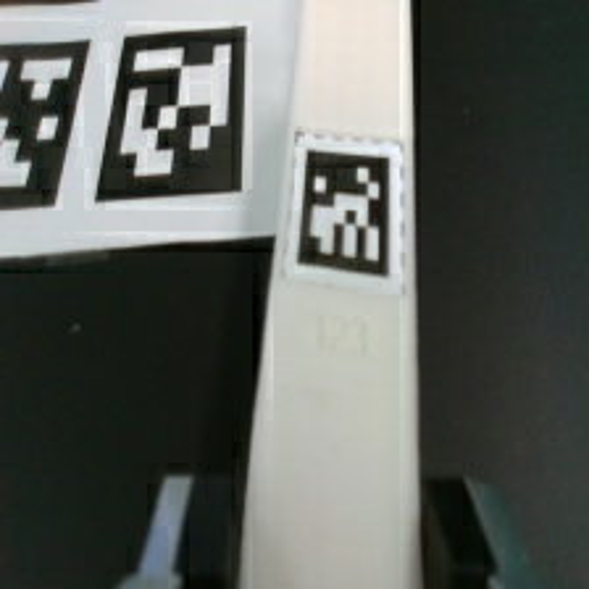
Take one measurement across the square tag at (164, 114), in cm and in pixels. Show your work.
Real size ≈ 4.8 cm
Edge pixels: (111, 113), (242, 117)
Size in pixels = √((242 − 111)² + (117 − 113)²) = 131 px
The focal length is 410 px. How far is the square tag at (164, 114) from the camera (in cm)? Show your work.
Distance from the camera = focal length × real size / size in pixels = 410 × 4.8 / 131 = 15.0 cm
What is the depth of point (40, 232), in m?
0.134
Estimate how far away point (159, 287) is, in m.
0.126
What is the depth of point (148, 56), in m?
0.160
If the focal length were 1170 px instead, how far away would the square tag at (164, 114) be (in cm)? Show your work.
Distance from the camera = focal length × real size / size in pixels = 1170 × 4.8 / 131 = 42.9 cm
